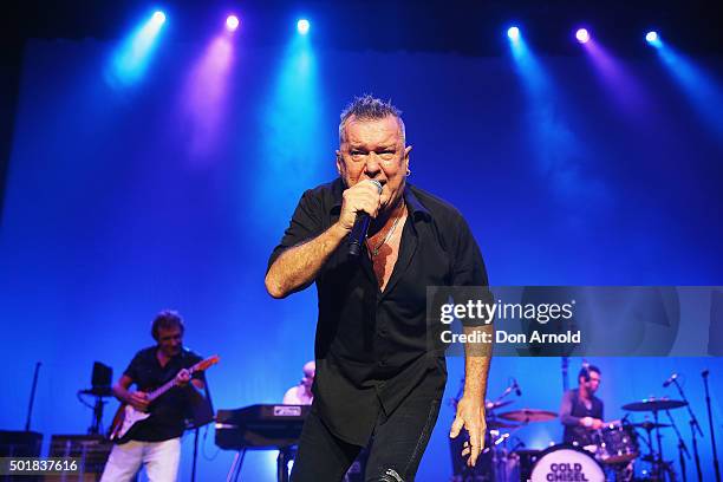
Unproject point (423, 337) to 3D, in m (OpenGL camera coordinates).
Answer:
(0.22, -0.34, -2.49)

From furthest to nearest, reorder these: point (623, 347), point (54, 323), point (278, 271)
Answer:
point (54, 323) > point (623, 347) > point (278, 271)

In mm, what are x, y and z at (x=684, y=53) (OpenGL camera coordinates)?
(4192, 2429, -9258)

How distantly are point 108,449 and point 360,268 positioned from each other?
5.32m

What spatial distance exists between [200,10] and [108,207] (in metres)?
2.77

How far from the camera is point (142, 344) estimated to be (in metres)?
8.50

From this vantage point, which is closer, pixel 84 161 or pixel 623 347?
pixel 623 347

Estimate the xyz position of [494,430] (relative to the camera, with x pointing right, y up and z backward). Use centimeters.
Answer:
(150, -214, -805)

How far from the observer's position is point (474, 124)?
9117mm

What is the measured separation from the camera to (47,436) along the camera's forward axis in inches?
317

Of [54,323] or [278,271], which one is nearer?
[278,271]

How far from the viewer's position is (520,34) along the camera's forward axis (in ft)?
30.3

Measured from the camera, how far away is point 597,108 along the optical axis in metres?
9.05

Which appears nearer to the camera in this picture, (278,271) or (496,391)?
(278,271)

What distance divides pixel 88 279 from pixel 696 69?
320 inches

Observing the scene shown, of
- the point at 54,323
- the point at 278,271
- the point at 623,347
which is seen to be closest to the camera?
the point at 278,271

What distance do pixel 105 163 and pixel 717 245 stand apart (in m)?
7.61

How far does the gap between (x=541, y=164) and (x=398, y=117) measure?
6724 millimetres

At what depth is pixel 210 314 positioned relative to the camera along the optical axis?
28.2 ft

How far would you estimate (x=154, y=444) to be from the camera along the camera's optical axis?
5910 mm

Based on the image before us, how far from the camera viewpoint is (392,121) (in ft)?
8.38

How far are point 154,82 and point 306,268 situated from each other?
758cm

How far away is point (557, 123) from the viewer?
29.7ft
